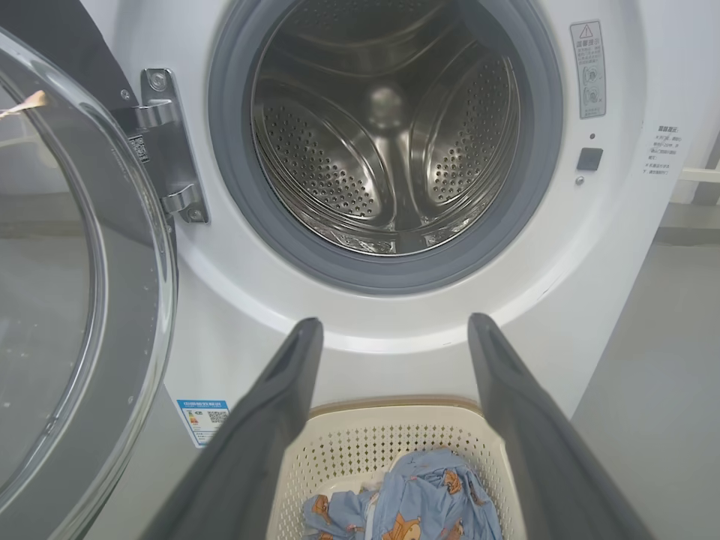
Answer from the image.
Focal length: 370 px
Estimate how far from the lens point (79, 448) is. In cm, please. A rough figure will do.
20 centimetres
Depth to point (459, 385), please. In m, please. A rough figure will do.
0.49 metres
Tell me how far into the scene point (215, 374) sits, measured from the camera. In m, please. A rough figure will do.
0.49 metres
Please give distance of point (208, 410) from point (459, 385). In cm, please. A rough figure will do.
34 centimetres
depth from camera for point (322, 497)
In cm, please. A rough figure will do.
50 centimetres
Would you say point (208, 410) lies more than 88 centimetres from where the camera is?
no
